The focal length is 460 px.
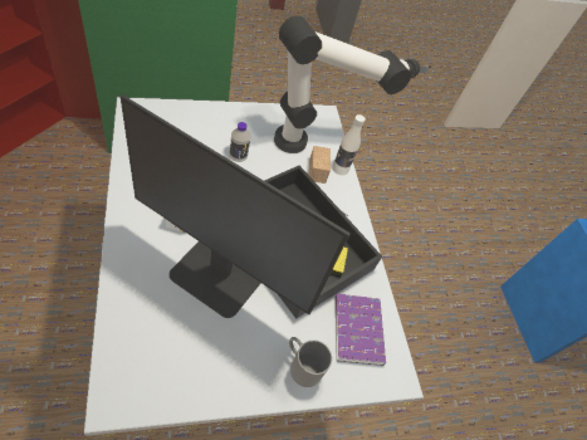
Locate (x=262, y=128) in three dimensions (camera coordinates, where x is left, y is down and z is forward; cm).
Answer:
(11.5, -32.8, 166.5)

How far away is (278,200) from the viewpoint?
35.30 inches

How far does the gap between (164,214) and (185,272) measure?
0.17 m

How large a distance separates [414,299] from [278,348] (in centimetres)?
142.5

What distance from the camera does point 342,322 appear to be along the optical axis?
1246mm

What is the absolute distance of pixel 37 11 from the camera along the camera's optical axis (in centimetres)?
222.6

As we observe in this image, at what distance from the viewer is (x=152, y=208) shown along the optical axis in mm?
1208

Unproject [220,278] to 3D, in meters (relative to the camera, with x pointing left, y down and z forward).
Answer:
(0.202, 0.161, 1.268)

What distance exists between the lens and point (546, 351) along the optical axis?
2276mm

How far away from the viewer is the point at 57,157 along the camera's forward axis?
8.406 ft

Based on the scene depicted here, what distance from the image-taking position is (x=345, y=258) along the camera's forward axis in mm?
1356

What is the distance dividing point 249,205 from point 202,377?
457mm

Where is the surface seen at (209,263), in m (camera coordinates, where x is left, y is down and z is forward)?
(0.237, 0.121, 1.289)

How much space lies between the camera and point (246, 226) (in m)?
1.02

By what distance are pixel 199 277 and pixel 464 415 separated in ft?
5.05

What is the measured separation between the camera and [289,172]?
1.46 metres

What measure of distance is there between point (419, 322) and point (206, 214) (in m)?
1.63
